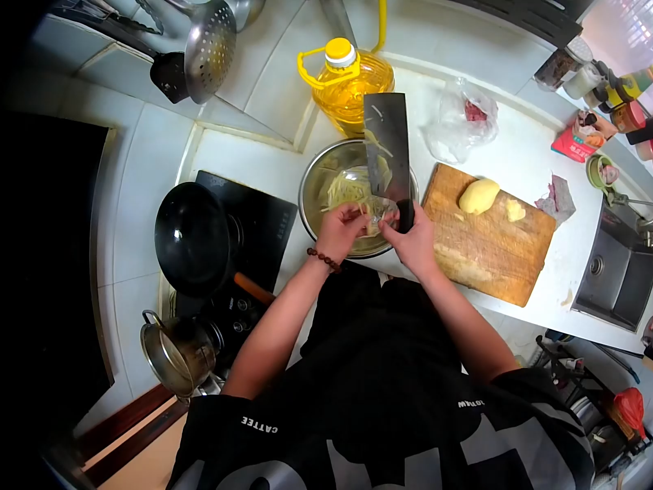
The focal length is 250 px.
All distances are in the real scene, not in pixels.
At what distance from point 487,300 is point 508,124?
50.4 cm

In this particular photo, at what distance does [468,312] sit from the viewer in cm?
36.4

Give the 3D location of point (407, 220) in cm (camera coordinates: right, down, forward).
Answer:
(13.7, -4.3, 41.1)

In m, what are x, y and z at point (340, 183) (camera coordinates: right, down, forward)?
(0.036, -0.162, 0.655)

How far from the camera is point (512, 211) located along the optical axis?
1.682 ft

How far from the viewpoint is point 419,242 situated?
1.320 ft

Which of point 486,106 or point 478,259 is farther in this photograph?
point 478,259

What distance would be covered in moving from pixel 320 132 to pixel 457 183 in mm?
409

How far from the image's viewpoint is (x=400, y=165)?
0.377 meters

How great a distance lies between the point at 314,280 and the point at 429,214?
35.3 cm

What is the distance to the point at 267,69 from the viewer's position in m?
0.401

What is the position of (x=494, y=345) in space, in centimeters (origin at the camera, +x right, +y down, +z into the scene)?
(27.1, 17.0, 32.2)

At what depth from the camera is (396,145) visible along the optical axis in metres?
0.365

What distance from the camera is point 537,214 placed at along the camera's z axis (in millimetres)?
495

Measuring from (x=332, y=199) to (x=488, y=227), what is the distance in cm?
42.3

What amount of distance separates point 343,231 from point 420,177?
317mm

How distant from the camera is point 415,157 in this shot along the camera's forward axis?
1.974 ft

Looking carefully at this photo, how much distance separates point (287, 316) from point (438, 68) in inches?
28.25

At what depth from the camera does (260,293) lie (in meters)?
0.560
